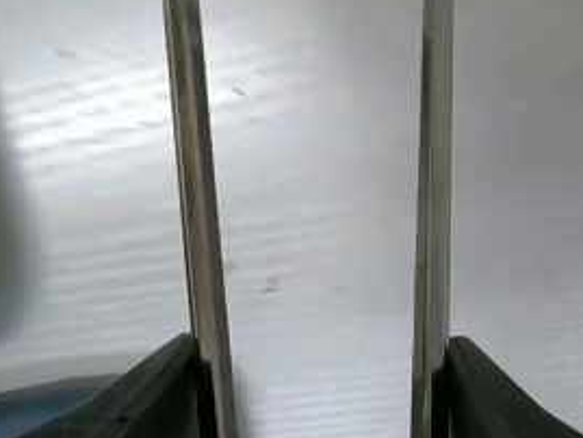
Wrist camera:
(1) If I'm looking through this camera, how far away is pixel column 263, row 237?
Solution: 24.1cm.
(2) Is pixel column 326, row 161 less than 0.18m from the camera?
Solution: No.
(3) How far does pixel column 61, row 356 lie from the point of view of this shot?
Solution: 26.2cm.
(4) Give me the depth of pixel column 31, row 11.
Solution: 23.3cm.
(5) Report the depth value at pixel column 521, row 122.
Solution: 22.2cm.
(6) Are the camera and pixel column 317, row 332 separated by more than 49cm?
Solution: No.
